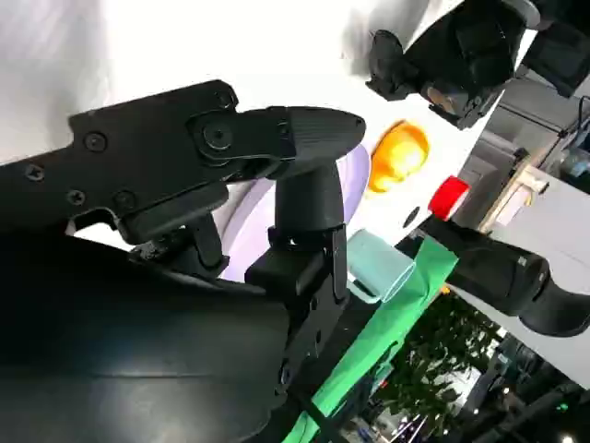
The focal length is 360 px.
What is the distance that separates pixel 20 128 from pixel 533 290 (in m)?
1.69

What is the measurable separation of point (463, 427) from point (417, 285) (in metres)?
4.57

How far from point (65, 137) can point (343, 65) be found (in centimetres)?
21.2

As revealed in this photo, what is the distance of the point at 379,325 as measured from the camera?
1011 millimetres

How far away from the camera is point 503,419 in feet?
14.40

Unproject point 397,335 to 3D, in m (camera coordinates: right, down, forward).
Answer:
(0.307, 0.335, 1.084)

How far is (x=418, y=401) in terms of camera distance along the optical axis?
437.5 cm

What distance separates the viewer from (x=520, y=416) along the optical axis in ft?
13.98

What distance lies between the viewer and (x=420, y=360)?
4236 millimetres

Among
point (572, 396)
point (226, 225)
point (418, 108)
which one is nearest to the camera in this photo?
point (226, 225)

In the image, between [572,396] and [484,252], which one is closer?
[484,252]

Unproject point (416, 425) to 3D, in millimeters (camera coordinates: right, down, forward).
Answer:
(1447, 2422, 4297)

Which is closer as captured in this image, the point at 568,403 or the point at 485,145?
the point at 485,145

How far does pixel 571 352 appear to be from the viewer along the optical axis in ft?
7.80

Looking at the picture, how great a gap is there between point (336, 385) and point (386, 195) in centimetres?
53.8

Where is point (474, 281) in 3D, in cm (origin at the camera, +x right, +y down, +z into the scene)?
(76.1, 24.1, 153.0)

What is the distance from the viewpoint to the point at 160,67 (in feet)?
0.62

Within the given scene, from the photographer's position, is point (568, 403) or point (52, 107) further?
point (568, 403)

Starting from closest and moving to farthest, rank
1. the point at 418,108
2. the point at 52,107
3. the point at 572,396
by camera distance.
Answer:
the point at 52,107 < the point at 418,108 < the point at 572,396

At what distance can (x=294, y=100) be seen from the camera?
0.913ft

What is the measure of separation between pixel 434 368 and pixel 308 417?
407.4 cm

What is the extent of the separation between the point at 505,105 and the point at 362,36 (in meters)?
2.62

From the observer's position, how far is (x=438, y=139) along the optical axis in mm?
590
